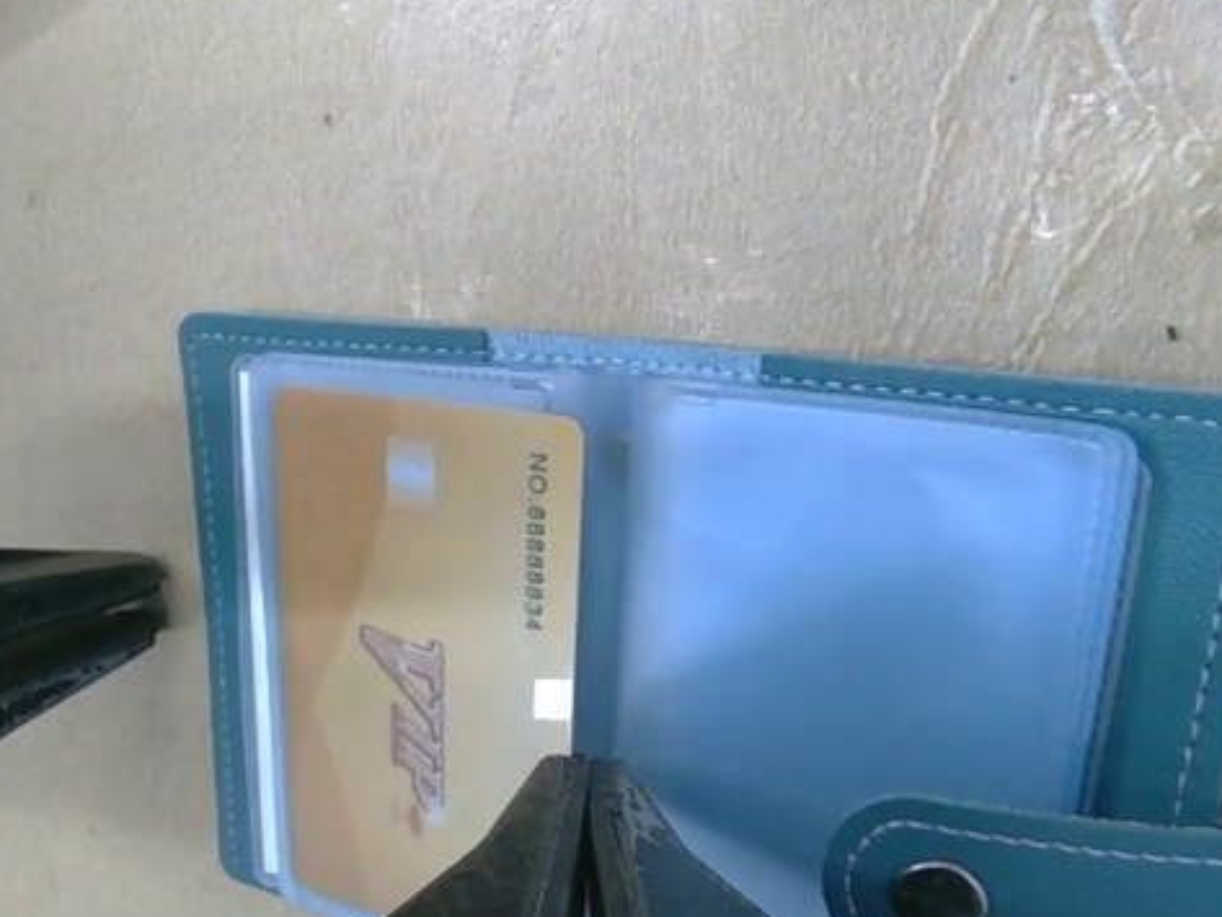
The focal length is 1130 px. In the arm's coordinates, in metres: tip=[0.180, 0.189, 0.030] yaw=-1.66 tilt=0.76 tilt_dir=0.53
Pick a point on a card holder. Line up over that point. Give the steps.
Card holder: at (1112, 853)
Where the gripper would land: (658, 743)
Offset right in the image ≈ 0.064 m
Offset up in the image ≈ 0.011 m, ignoring height (the point only appears below the landing spot because of the viewpoint)
Image right, in the arm's axes = (cos(yaw), sin(yaw)) = (cos(-1.66), sin(-1.66)) = (-0.089, -0.996)
Image up, in the arm's axes = (-sin(yaw), cos(yaw)) = (0.996, -0.089)
Move = offset right * image right + offset up * image up = 0.064 * (-0.089, -0.996) + 0.011 * (0.996, -0.089) = (0.005, -0.065) m
New position = tip + move = (0.180, 0.189) + (0.005, -0.065) = (0.185, 0.124) m
Length of the move = sqrt(0.005^2 + (-0.065)^2) = 0.065 m
Lined up already (within 0.02 m)? 0.065 >= 0.02, so no
